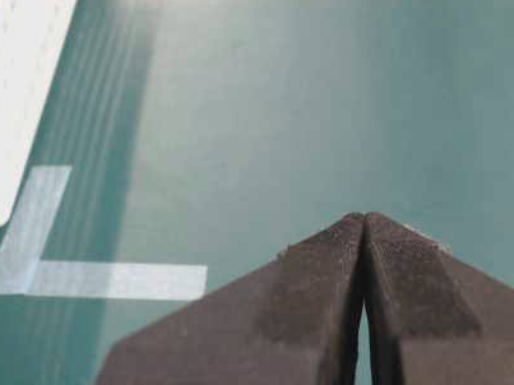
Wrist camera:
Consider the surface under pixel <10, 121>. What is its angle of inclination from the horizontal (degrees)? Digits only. 88
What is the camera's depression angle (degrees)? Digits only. 47
